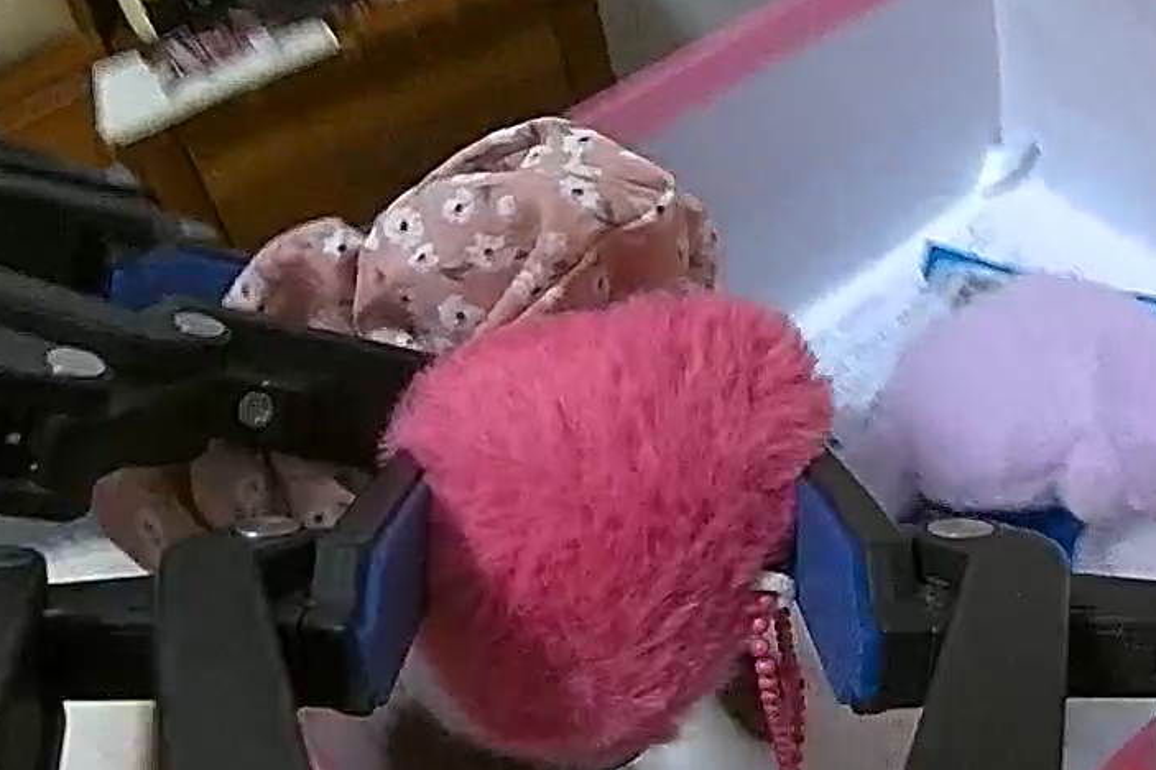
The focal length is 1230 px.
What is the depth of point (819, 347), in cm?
36.9
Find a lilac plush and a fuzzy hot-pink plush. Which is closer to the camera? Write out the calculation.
Lilac plush: pixel (1102, 398), depth ≈ 23.4 cm
Fuzzy hot-pink plush: pixel (609, 464), depth ≈ 12.6 cm
Compare the depths: 12.6 < 23.4
Closer to the camera: fuzzy hot-pink plush
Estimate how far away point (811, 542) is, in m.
0.12
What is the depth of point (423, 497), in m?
0.12
